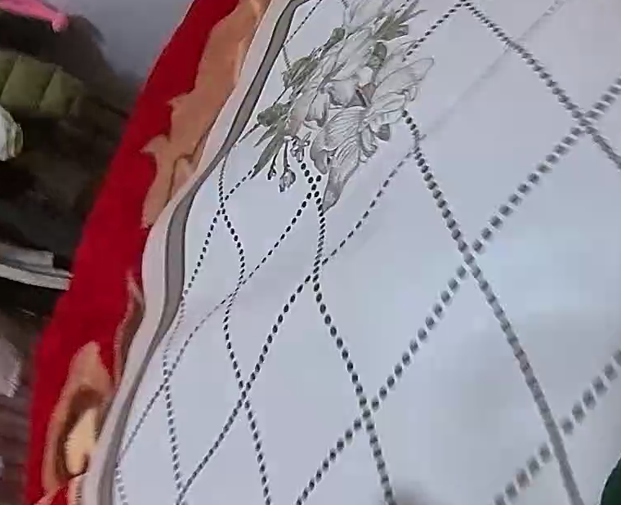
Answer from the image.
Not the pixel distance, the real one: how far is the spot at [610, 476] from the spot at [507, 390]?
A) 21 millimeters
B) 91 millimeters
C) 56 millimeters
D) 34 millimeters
D
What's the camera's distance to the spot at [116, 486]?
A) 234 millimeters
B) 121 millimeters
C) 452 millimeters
A
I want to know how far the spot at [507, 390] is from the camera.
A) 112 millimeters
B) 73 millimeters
A
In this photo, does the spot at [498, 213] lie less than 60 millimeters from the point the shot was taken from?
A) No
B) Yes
A
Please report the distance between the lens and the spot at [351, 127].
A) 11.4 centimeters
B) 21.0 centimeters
B
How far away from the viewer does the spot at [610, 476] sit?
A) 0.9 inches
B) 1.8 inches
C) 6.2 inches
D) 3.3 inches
D
